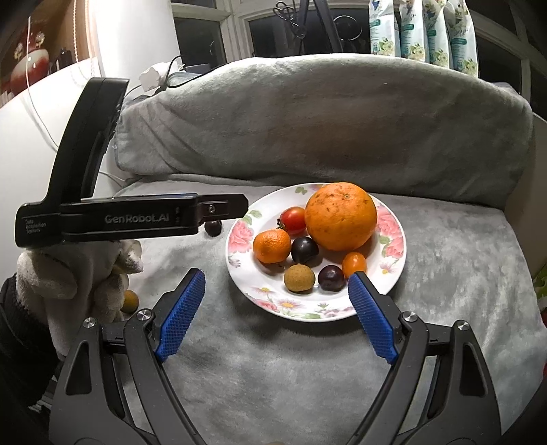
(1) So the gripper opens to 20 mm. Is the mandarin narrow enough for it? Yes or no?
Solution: no
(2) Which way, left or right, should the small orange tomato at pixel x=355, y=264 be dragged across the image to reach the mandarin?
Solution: left
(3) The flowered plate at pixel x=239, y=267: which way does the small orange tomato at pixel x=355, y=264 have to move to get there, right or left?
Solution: left
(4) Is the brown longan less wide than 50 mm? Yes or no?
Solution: yes
